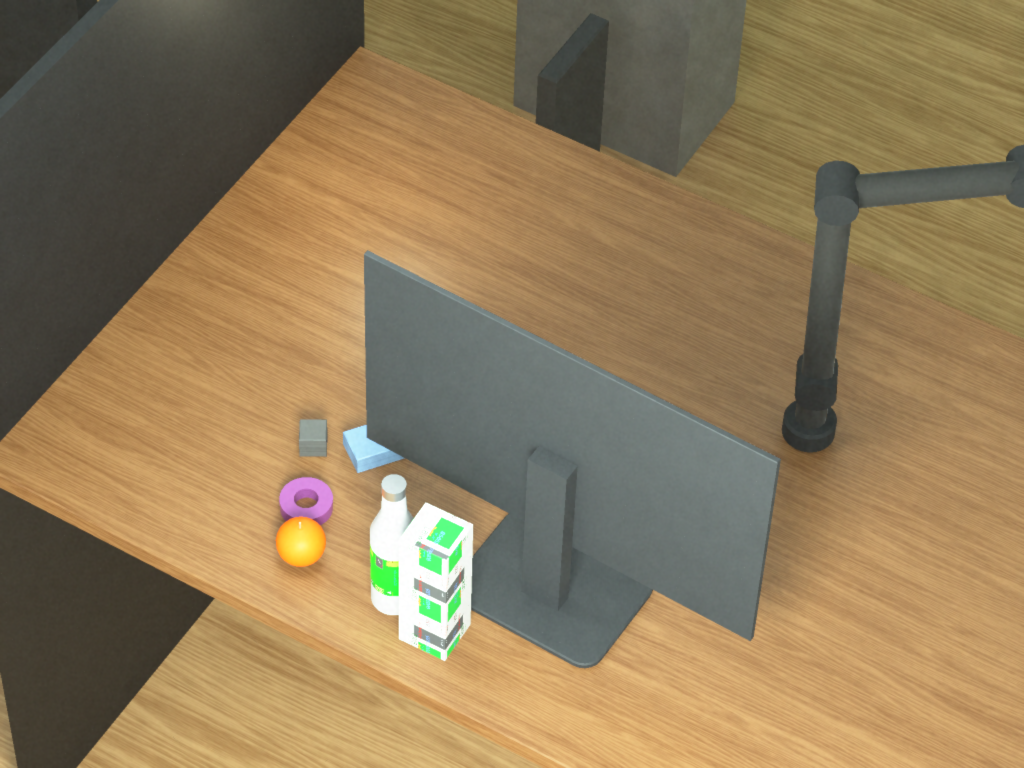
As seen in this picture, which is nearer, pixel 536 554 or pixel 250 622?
pixel 536 554

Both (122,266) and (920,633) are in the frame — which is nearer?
(920,633)

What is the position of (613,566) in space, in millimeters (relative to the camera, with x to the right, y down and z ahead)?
(125, 225, 3741)

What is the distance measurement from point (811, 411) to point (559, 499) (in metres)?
0.469

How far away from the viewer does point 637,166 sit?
217.83 inches

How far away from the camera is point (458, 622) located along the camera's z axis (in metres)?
3.775

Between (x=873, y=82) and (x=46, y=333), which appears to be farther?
(x=873, y=82)

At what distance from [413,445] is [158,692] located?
3.695ft

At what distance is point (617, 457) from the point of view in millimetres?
3581

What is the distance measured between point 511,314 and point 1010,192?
75.8cm

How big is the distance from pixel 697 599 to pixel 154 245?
0.968m

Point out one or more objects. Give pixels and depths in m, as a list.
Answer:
- box (435, 581): 3.672 m
- monitor (565, 472): 3.630 m

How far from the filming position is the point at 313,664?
4.814 meters

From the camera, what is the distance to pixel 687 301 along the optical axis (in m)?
4.183

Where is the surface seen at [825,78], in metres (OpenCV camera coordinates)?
(0.588, -0.573, 5.692)

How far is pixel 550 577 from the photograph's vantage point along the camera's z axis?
12.427 feet

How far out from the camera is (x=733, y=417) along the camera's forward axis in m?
4.053

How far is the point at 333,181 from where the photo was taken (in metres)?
4.311
